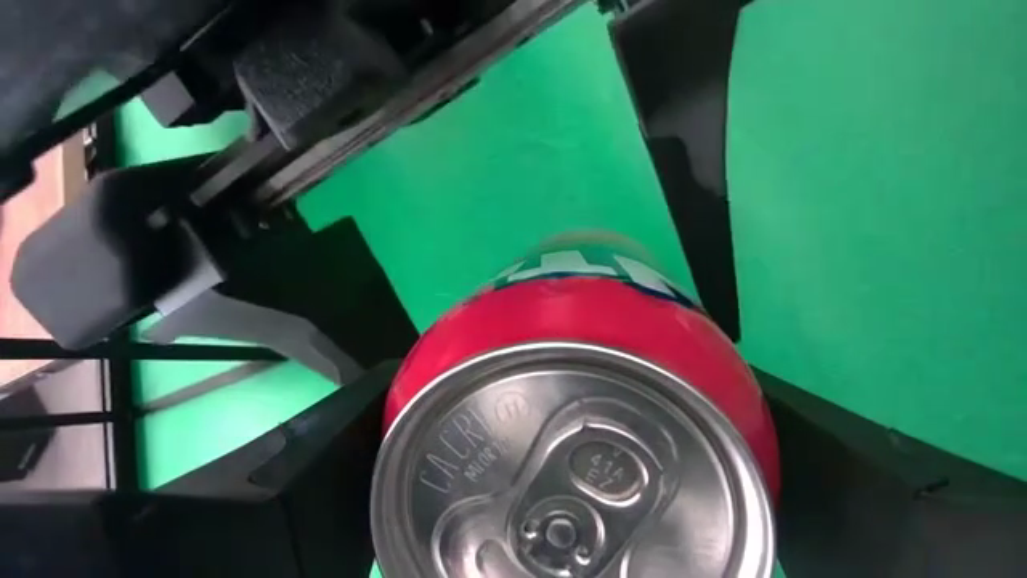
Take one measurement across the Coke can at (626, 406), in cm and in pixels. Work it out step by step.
Actual size: about 5.4 cm
Endpoints: (387, 406), (764, 406)
Size in the image = 764 - 387 = 377 px
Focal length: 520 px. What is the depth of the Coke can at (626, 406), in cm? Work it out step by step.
Distance = focal length * actual size / size in the image = 520 * 5.4 / 377 = 7.4 cm
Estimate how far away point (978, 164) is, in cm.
24.7
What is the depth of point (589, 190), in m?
0.326
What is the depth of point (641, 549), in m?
0.069
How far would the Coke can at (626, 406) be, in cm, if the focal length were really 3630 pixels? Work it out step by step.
Distance = focal length * actual size / size in the image = 3630 * 5.4 / 377 = 52.0 cm
